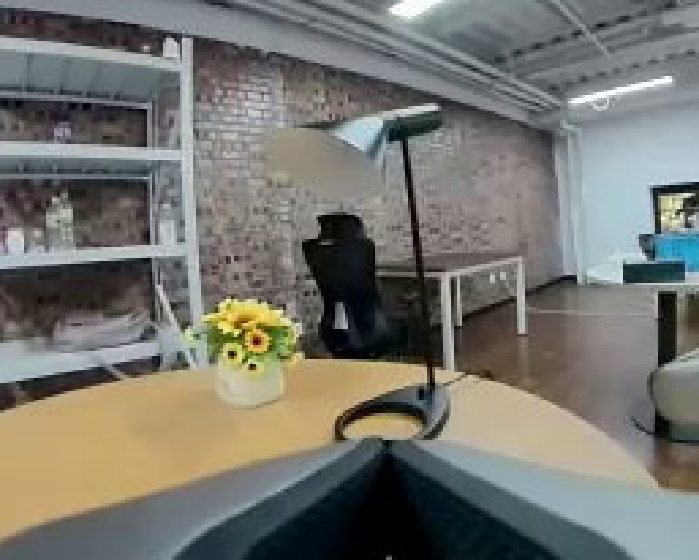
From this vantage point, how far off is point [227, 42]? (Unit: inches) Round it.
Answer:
The depth is 99in.
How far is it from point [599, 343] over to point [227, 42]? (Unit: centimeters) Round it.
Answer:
It's about 361cm.
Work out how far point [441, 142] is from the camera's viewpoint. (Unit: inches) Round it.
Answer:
About 155in from the camera.
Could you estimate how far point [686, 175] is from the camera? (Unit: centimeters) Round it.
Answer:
Around 411cm.
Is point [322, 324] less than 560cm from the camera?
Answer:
yes
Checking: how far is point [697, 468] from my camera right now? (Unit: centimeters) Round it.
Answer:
131cm or so.
